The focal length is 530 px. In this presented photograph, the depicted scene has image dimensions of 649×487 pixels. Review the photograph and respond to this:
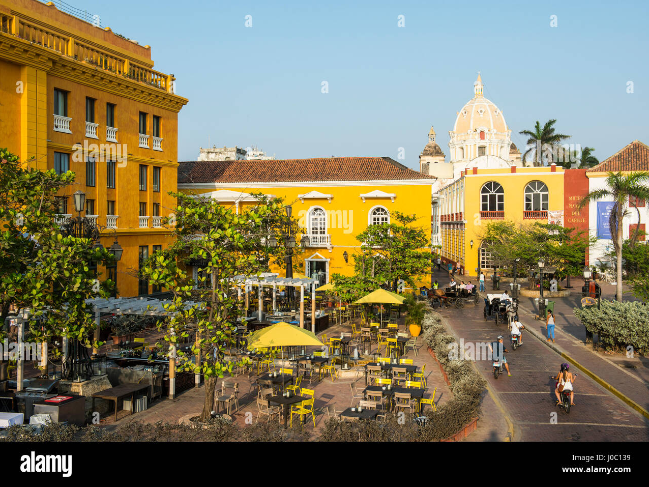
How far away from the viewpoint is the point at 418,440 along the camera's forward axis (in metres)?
9.29

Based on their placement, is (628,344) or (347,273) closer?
(628,344)

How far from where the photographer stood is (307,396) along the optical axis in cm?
1207

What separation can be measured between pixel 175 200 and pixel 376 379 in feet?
64.2

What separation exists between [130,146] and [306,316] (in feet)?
39.4

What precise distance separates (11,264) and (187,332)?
3.65 m

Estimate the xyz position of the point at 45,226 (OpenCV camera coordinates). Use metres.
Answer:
(-5.85, -0.35, 11.18)

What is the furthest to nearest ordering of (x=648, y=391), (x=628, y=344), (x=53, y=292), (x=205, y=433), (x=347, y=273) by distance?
(x=347, y=273), (x=628, y=344), (x=648, y=391), (x=53, y=292), (x=205, y=433)

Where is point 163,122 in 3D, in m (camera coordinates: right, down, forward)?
(-8.40, -6.32, 27.80)

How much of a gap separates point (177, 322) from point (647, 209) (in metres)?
41.7

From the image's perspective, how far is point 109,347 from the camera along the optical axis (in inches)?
713

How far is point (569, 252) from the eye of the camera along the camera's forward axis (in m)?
32.8

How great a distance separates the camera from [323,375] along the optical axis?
1571cm

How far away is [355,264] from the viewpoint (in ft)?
94.2

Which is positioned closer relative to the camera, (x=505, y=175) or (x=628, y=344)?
(x=628, y=344)

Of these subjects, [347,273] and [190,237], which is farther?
[347,273]

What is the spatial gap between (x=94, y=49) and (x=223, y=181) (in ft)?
41.0

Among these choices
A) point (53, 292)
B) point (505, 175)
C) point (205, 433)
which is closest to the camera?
point (205, 433)

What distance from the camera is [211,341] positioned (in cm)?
1021

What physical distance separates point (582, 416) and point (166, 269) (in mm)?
9627

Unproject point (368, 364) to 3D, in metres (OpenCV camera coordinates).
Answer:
(1.21, 3.32, 14.59)

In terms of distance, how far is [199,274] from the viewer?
11951mm
